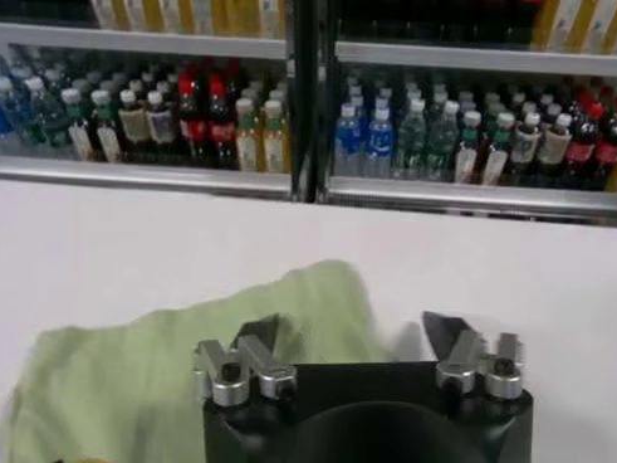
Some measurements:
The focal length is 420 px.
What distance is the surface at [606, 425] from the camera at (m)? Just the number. 0.179
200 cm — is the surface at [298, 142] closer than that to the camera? yes
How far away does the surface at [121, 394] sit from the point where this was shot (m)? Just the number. 0.198
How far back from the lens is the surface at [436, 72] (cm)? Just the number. 112.9
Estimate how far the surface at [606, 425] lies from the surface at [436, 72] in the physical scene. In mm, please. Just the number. 1109
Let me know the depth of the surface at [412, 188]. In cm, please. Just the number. 103.4
